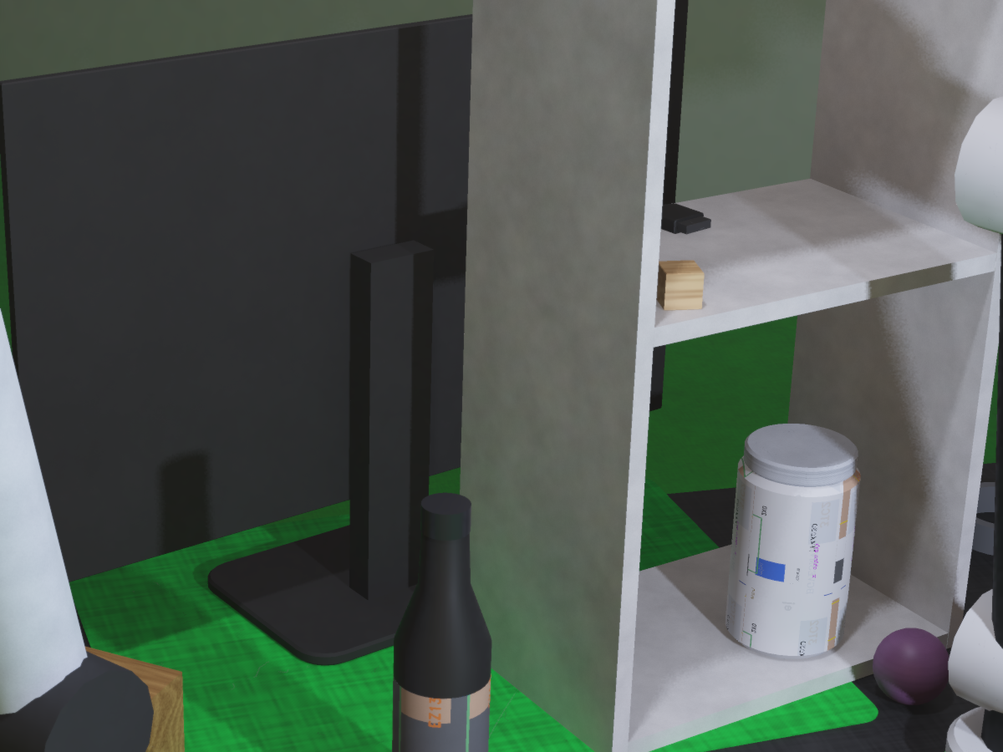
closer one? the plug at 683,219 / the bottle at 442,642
bottle
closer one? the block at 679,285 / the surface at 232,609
block at 679,285
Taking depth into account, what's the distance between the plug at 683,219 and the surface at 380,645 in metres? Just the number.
0.38
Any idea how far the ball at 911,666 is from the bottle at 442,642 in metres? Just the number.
0.39
